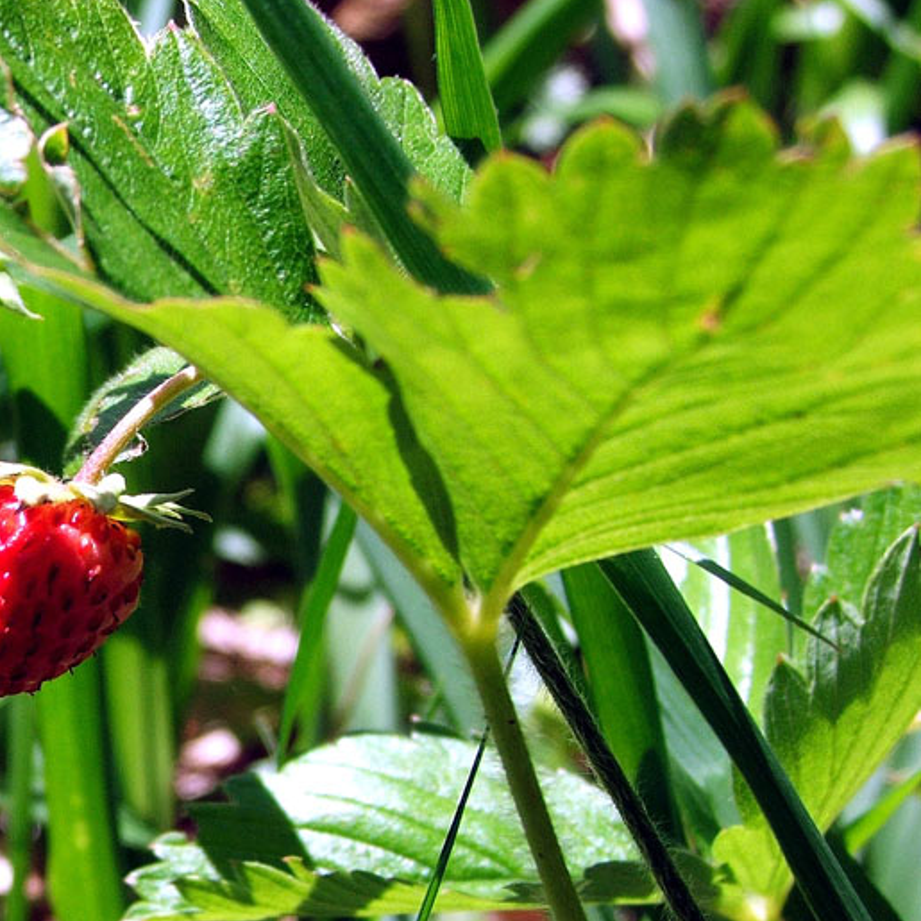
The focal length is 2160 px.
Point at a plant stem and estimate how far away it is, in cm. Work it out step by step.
Location: (135, 424)
Edge pixels: (76, 481), (195, 367)
Apparent size = √((195 - 76)² + (481 - 367)²) = 165 px
Real size ≈ 1.0 cm
Distance from the camera = focal length × real size / apparent size = 2160 × 1.0 / 165 = 13.1 cm
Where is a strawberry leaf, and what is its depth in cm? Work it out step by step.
Location: (376, 837)
Edge pixels: (133, 873), (619, 823)
Apparent size = √((619 - 133)² + (873 - 823)²) = 489 px
Real size ≈ 3.7 cm
Distance from the camera = focal length × real size / apparent size = 2160 × 3.7 / 489 = 16.3 cm
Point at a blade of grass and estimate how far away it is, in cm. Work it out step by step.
Location: (313, 628)
Edge pixels: (278, 764), (346, 505)
Apparent size = √((346 - 278)² + (764 - 505)²) = 268 px
Real size ≈ 2.1 cm
Distance from the camera = focal length × real size / apparent size = 2160 × 2.1 / 268 = 16.9 cm
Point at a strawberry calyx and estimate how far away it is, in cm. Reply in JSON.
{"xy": [79, 489], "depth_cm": 13.9}
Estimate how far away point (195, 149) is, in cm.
12.8
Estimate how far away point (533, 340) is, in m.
0.109
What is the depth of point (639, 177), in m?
0.101
